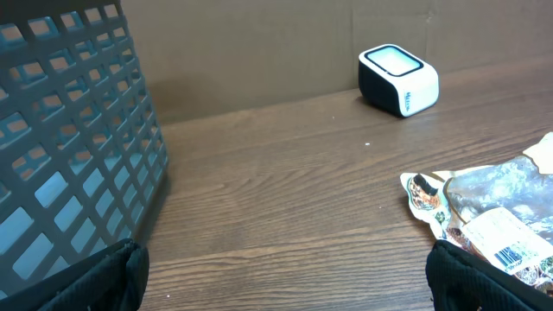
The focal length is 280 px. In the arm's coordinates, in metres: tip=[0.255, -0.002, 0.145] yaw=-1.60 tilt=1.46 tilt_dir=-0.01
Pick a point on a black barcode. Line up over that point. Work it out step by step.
Black barcode: at (507, 256)
Spot straight below the gripper: below the picture
Error right in the picture ≈ 0.158 m
Error up in the picture ≈ 0.078 m
Picture right, in the arm's axes = (cos(yaw), sin(yaw)) = (cos(-1.60), sin(-1.60)) = (-0.029, -1.000)
Picture up, in the arm's axes = (-sin(yaw), cos(yaw)) = (1.000, -0.029)
Move = error right · picture right + error up · picture up = 0.158 · (-0.029, -1.000) + 0.078 · (1.000, -0.029) = (0.073, -0.160) m
Goal = tip + move = (0.255, -0.002) + (0.073, -0.160) = (0.328, -0.162) m
Length of the move = √(0.073² + (-0.160)²) = 0.176 m
Lined up to begin with (within 0.02 m)? 0.176 ≥ 0.02, so no
